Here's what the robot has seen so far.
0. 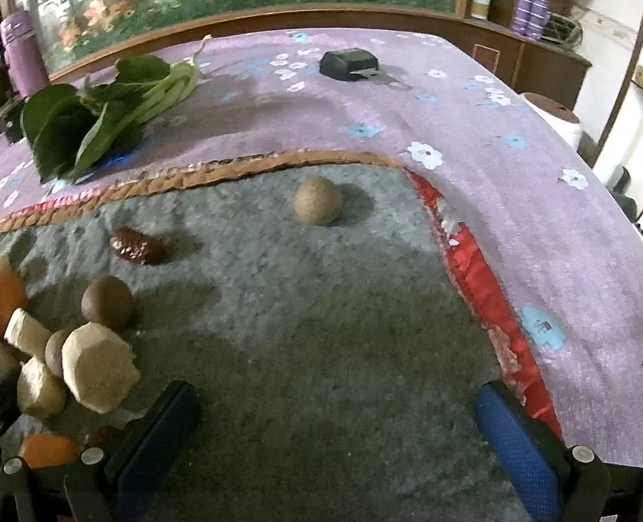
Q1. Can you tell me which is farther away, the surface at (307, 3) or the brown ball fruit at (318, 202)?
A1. surface at (307, 3)

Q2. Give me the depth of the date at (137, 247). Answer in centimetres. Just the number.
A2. 14.2

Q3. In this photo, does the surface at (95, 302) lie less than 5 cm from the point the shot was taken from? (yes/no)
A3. No

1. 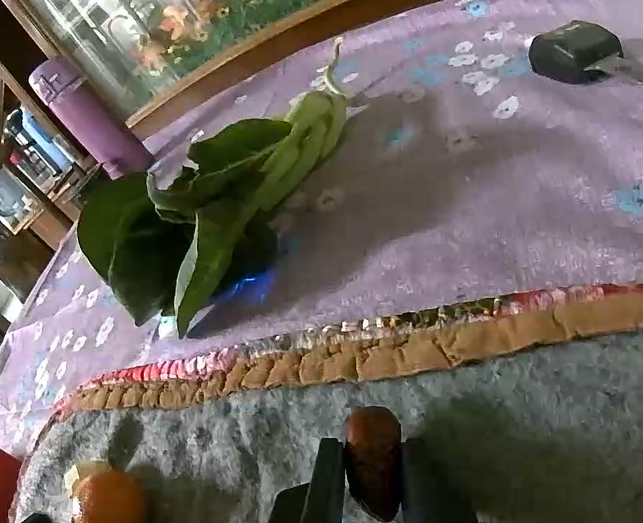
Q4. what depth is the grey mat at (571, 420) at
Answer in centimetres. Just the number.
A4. 9.9

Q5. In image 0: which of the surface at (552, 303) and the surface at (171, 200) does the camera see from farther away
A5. surface at (171, 200)

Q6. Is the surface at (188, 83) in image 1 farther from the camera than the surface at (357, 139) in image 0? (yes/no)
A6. Yes

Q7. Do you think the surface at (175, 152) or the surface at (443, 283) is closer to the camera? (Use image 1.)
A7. surface at (443, 283)

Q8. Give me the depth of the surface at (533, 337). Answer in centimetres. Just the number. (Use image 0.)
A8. 11.7

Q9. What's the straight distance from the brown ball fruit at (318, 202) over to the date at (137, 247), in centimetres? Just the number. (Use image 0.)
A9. 8.8

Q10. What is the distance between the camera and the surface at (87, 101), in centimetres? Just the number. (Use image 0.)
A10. 18.1

